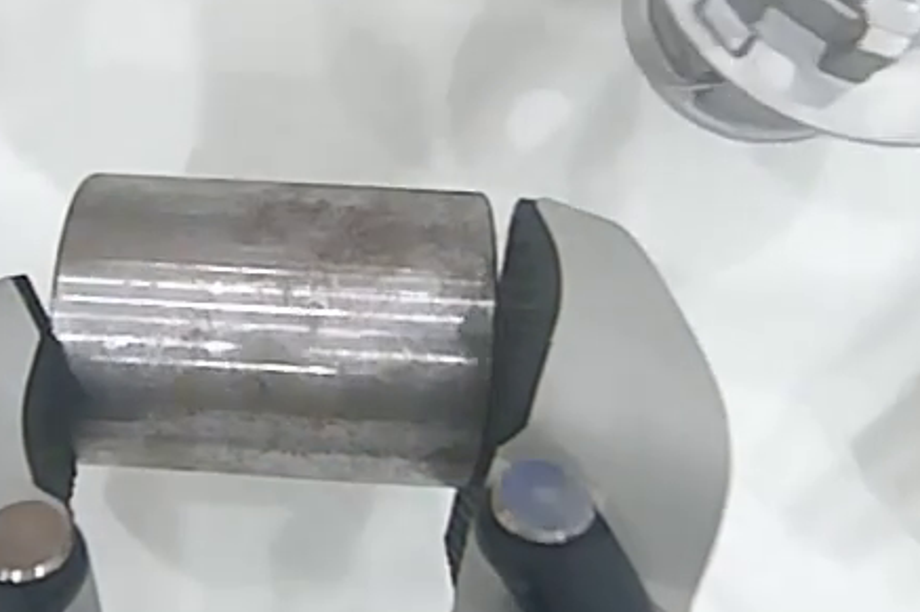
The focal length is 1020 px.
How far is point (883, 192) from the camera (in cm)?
15.8
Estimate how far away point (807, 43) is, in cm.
10.6
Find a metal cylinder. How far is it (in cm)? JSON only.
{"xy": [234, 329], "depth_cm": 11.1}
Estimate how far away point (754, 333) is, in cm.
16.2
